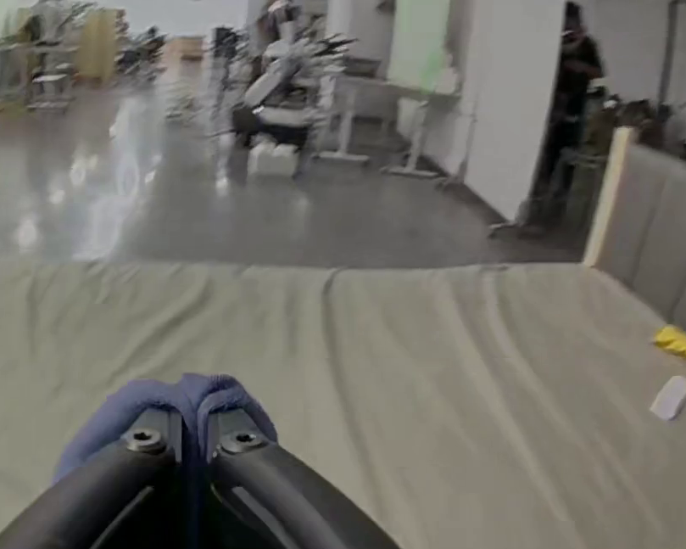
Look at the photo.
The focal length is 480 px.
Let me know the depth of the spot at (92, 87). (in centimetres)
560.6 centimetres
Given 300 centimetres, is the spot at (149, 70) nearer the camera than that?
no
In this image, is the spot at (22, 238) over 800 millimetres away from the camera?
yes
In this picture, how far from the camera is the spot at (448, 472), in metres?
0.603 metres
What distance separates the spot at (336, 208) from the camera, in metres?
3.032 metres
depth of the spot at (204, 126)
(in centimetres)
457.1 centimetres
